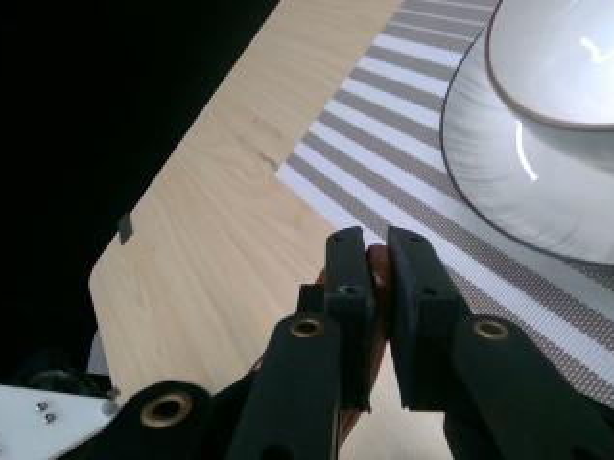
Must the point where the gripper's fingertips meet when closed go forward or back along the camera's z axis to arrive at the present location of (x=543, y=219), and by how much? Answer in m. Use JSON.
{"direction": "forward", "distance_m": 0.081}

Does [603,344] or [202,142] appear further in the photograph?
[202,142]

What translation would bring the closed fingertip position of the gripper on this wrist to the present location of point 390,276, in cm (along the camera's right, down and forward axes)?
(0.4, 0.4, -1.8)

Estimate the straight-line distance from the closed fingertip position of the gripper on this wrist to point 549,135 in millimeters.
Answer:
99

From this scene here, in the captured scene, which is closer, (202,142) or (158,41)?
(202,142)

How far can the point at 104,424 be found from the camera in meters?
0.196

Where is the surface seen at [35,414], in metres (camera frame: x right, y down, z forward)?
(-0.122, 0.083, 0.193)

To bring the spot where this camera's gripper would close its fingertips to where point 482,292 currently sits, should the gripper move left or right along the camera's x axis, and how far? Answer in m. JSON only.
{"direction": "right", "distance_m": 0.077}

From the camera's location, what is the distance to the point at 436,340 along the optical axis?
73 mm

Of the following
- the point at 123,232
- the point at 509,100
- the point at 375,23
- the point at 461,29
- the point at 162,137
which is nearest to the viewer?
the point at 509,100

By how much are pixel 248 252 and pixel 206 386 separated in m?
0.109

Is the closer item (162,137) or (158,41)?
(158,41)

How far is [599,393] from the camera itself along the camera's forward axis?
0.166 meters

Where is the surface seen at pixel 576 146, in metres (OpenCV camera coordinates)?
(0.102, -0.032, 0.152)

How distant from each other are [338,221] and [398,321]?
0.213 m

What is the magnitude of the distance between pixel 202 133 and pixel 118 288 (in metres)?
0.199

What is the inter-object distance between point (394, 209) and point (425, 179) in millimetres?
28

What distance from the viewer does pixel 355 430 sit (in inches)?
9.09

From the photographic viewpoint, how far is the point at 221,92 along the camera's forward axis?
498 mm

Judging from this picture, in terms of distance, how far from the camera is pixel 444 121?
0.230 meters

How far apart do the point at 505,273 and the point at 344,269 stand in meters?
0.156

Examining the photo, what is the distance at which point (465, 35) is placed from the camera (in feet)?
0.943

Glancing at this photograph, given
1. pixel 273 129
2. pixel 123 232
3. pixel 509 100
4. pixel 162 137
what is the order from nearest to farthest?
1. pixel 509 100
2. pixel 273 129
3. pixel 123 232
4. pixel 162 137

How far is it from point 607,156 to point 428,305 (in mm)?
126

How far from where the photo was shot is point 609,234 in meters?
0.175

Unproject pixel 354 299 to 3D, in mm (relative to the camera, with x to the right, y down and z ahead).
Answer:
(9, 13, 76)

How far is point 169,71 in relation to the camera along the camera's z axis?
994 millimetres
